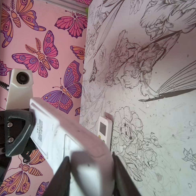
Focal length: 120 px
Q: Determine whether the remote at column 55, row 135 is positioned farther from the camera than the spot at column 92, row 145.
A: Yes.
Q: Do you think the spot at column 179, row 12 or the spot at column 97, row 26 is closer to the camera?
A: spot at column 179, row 12
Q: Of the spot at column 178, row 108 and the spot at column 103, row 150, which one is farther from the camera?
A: spot at column 178, row 108
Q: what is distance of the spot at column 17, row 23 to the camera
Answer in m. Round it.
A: 0.52
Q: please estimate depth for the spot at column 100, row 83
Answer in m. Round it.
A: 0.41
